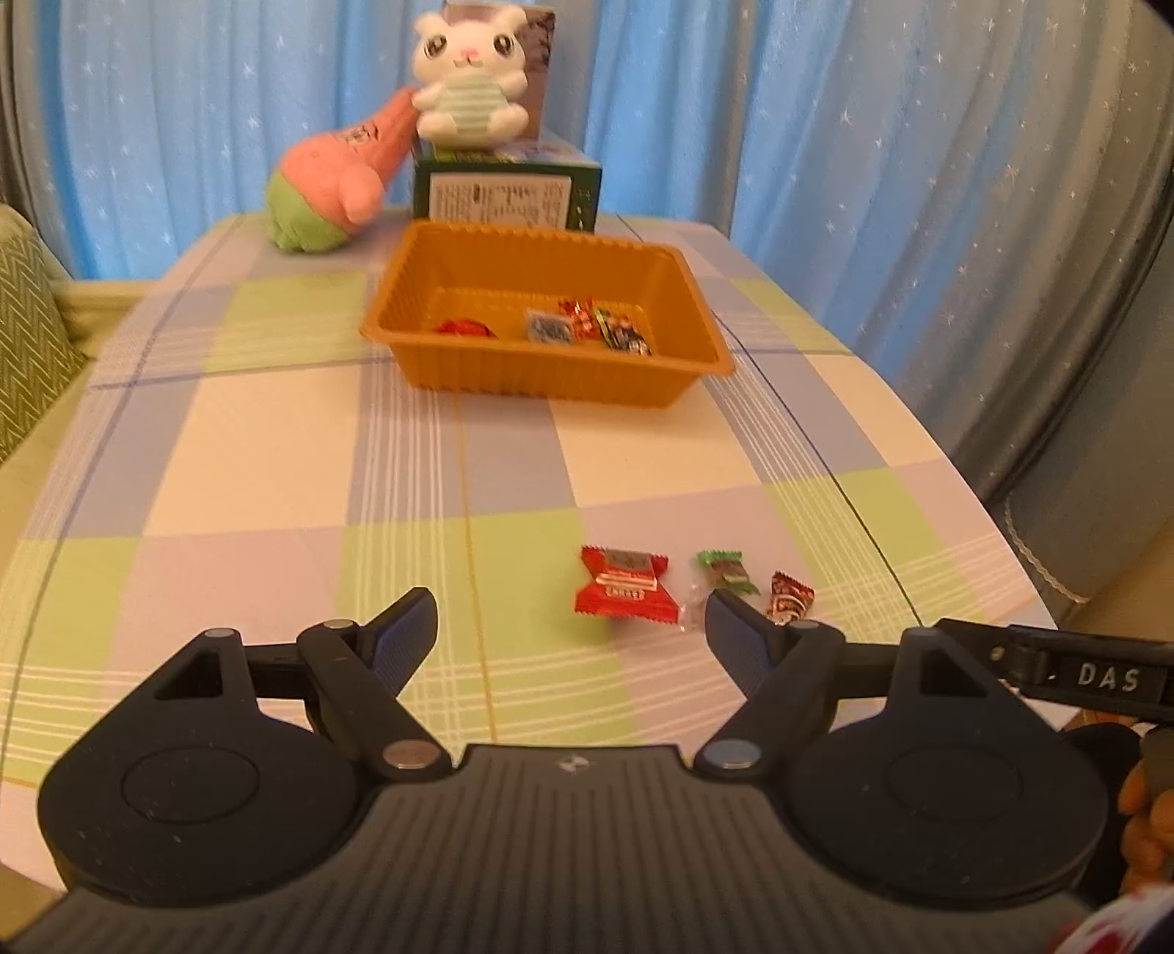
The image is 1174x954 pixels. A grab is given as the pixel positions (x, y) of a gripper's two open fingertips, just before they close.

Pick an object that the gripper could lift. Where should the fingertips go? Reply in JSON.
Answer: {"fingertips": [[608, 545], [660, 655]]}

